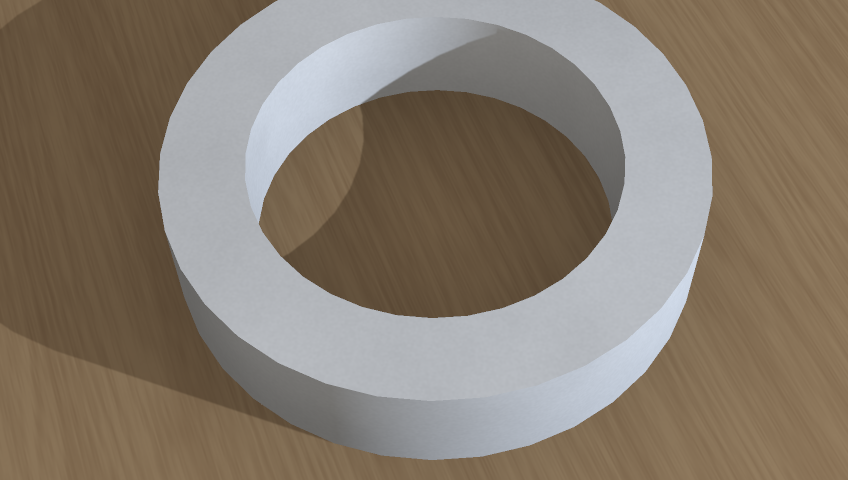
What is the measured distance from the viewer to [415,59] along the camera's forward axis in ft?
1.003

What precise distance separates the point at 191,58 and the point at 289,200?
0.049m

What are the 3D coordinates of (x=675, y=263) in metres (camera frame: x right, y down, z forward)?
(0.047, 0.004, 0.258)

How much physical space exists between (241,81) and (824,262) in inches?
5.03

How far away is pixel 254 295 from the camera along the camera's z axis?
0.255 meters

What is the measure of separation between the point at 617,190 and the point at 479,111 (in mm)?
43

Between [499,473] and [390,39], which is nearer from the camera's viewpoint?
[499,473]

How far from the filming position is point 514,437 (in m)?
0.259

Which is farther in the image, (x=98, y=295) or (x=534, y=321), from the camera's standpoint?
(x=98, y=295)

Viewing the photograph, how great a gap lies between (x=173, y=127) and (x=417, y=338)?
7.1cm

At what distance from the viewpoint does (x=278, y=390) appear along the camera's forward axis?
0.257 m

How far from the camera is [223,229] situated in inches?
10.39

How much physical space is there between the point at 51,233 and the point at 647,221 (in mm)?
127

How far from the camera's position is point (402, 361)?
24.7 cm

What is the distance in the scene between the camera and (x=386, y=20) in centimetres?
29.5

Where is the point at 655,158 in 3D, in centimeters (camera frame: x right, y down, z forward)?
(4.6, -1.6, 27.2)

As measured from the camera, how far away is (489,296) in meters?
0.283

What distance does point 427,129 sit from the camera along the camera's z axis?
0.308m

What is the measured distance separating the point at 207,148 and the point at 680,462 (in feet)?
0.366

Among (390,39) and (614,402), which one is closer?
(614,402)

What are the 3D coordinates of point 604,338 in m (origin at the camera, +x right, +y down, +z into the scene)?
(0.033, 0.018, 0.249)
